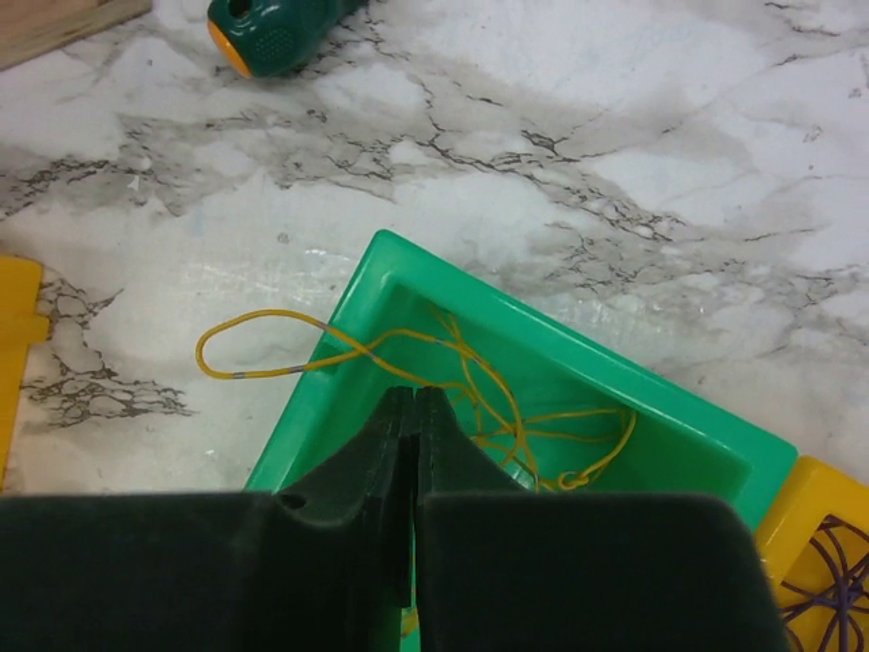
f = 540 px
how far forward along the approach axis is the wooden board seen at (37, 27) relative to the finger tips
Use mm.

138 mm

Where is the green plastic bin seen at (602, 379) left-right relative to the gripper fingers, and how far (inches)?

1.9 in to the right

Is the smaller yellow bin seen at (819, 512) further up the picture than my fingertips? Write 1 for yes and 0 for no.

0

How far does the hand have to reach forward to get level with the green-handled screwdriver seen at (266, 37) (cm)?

11.4 cm

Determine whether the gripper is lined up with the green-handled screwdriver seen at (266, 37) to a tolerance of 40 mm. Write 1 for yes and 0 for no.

0

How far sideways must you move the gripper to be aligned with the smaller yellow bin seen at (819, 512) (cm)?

10.0 cm to the right

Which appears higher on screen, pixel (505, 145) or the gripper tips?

Pixel (505, 145)

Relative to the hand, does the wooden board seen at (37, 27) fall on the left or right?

Left

